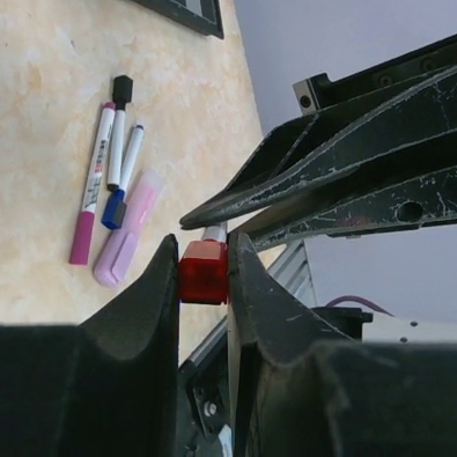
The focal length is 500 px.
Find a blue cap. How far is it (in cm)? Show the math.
Pixel: (111, 220)
Opposite edges: (110, 228), (121, 190)
Apparent size = √((121 - 110)² + (228 - 190)²) = 40 px
Actual size ≈ 3.4 cm
Distance from the camera = focal length · actual size / apparent size = 500 · 3.4 / 40 = 42.5 cm
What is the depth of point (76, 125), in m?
0.393
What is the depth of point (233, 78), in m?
0.682
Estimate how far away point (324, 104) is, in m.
0.237
